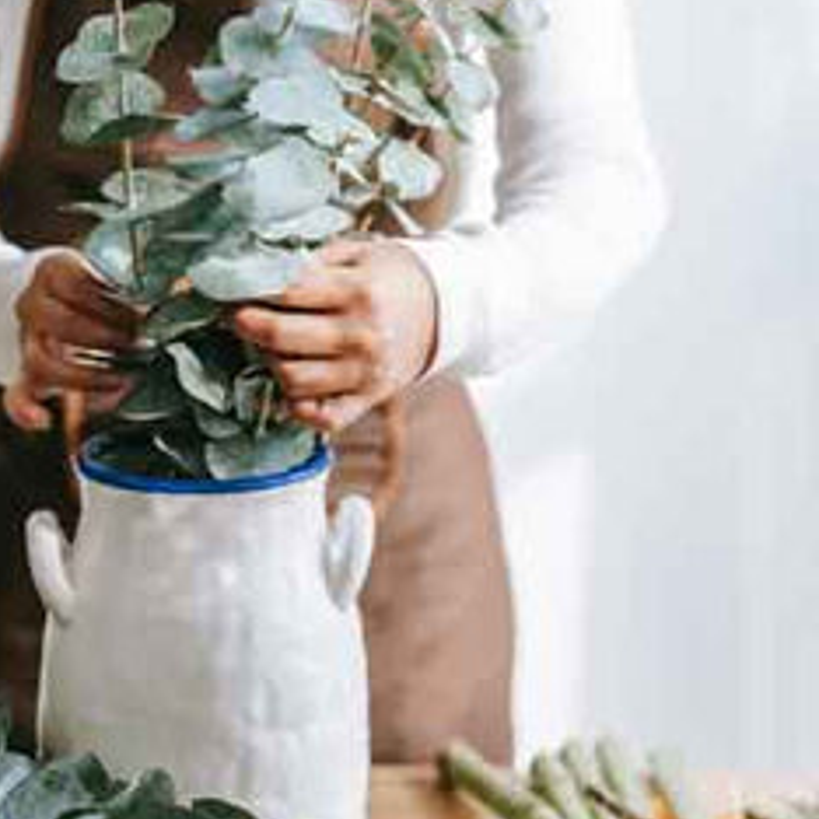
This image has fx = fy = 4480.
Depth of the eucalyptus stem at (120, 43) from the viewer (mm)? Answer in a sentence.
From the lens, the eucalyptus stem at (120, 43) is about 2404 mm away.

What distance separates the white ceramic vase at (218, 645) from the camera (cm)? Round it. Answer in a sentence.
The white ceramic vase at (218, 645) is at a depth of 243 cm.

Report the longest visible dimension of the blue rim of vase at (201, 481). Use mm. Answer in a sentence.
The object referred to as the blue rim of vase at (201, 481) is roughly 131 mm long.

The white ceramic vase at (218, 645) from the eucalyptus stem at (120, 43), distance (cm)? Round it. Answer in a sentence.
As the crow flies, the white ceramic vase at (218, 645) to the eucalyptus stem at (120, 43) is 33 cm.

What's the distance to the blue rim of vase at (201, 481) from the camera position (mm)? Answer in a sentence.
In this image, the depth of the blue rim of vase at (201, 481) is roughly 2422 mm.

